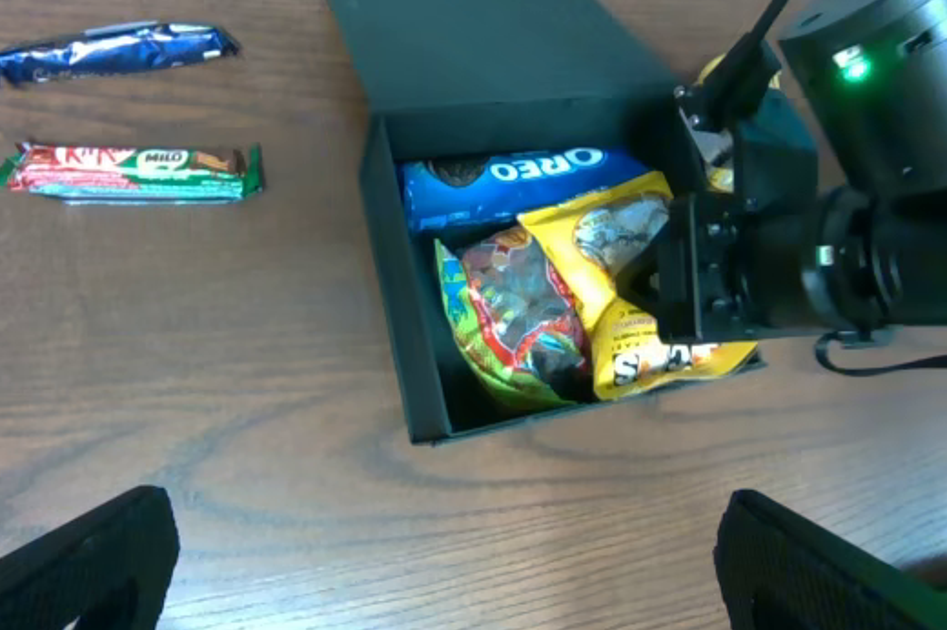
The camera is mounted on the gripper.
Prompt: In a straight line, how far is the Oreo packet at [463, 190] from the fingertips?
a: 130 cm
b: 61 cm
c: 29 cm
d: 277 cm
Response: c

Prompt: In the image from the wrist camera, what shift lines the gripper up on the dark-blue glossy plastic snack packet at [135, 46]?
a: left 19 cm and down 6 cm
b: left 19 cm and up 6 cm
c: right 19 cm and down 6 cm
d: right 19 cm and up 6 cm
Response: b

Prompt: To grab the green packet at [91, 175], do I steer left or right?
a: right
b: left
Response: b

Prompt: Distance of the yellow snack packet at [592, 230] from the lens?
a: 36 cm
b: 15 cm
c: 24 cm
Response: a

